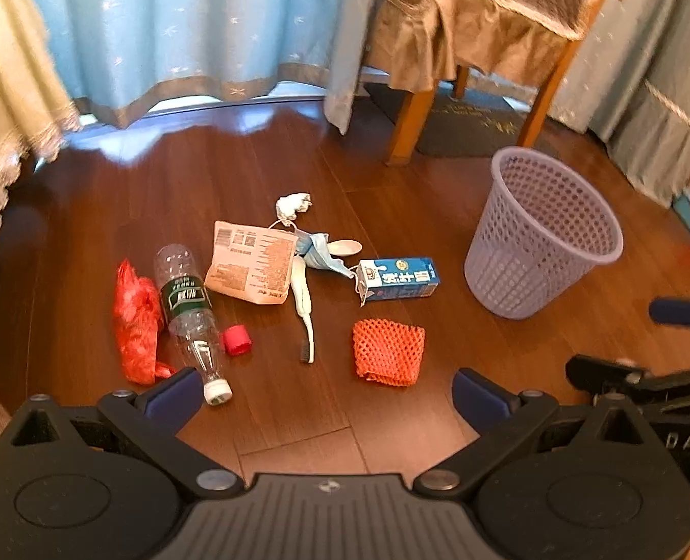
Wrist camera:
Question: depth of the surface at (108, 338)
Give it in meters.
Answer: Depth: 0.44 meters.

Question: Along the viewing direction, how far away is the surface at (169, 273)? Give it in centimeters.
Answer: Somewhere near 46 centimeters.

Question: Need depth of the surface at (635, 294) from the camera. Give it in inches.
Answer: Its depth is about 29 inches.

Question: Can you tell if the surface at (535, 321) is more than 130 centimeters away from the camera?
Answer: no

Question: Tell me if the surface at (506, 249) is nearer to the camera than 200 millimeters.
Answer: no

